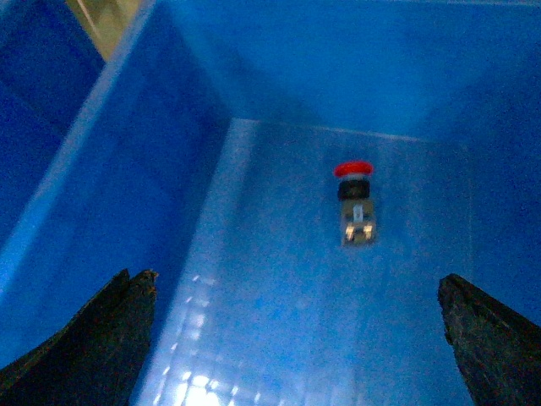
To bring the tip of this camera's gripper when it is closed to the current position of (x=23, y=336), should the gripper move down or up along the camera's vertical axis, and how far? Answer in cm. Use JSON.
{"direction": "down", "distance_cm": 5.5}

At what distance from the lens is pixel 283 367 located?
294 millimetres

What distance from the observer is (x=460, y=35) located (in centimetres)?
26.2

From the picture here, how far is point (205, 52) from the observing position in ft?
1.08

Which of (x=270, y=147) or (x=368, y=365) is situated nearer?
(x=368, y=365)

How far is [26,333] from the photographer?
202 mm

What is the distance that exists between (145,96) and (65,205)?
0.384ft

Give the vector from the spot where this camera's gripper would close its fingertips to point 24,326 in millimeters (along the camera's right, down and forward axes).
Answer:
(-156, 49, 99)

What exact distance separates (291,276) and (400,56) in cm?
22.5

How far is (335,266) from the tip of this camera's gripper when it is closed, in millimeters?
238

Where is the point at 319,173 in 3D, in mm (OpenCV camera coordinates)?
(54, -37, 378)

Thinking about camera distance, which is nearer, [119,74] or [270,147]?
[119,74]

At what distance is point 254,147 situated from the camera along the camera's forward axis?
0.41m

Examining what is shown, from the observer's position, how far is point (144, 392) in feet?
0.96

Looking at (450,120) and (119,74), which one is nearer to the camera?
(119,74)

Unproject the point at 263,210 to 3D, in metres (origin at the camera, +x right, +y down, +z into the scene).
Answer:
(-0.008, 0.003, 0.367)

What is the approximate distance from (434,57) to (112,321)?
314 millimetres

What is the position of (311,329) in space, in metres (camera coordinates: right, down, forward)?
(0.037, 0.112, 0.307)

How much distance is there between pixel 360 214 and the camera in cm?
32.9

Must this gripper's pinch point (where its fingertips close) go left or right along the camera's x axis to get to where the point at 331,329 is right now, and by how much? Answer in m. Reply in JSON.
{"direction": "right", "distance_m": 0.048}

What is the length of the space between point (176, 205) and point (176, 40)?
0.529 feet

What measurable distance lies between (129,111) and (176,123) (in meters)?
0.07

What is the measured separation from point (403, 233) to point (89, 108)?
293mm

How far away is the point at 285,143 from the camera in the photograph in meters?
0.40

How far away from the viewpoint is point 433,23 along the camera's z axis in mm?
261
